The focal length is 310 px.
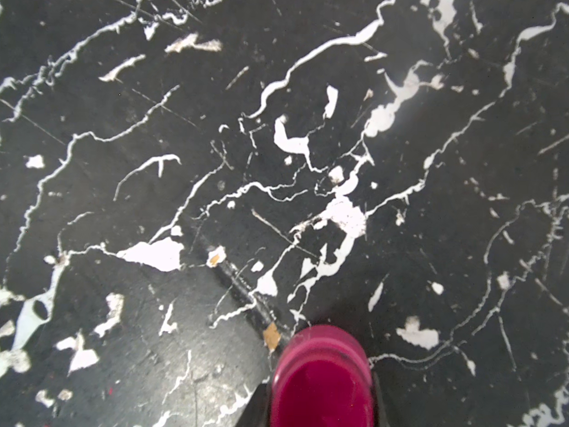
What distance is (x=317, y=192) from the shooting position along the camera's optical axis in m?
0.11

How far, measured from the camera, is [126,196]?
0.12 m

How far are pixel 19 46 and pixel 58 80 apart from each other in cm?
1.9

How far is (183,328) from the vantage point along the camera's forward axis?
11.3 cm

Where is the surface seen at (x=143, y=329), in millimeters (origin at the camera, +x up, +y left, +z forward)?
(-38, 48, 115)

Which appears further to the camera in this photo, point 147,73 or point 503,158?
point 147,73

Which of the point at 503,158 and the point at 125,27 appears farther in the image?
the point at 125,27

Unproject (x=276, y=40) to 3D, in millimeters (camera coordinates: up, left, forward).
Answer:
(59, 2, 116)

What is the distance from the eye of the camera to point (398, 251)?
10.4 cm

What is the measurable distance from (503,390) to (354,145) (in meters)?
0.10

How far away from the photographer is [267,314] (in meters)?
0.11

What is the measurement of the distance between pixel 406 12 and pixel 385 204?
0.218 ft

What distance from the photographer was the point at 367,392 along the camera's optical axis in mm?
80

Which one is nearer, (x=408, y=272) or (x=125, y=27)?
(x=408, y=272)

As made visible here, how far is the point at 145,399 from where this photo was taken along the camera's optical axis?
0.372 feet

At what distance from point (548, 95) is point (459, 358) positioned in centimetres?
9.4

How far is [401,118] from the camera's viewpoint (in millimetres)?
107

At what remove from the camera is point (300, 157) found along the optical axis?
11.1cm

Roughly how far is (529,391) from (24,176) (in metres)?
0.19

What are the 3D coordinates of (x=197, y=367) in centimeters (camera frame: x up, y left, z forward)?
(-5.0, 2.9, 11.2)

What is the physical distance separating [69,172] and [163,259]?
1.79 inches
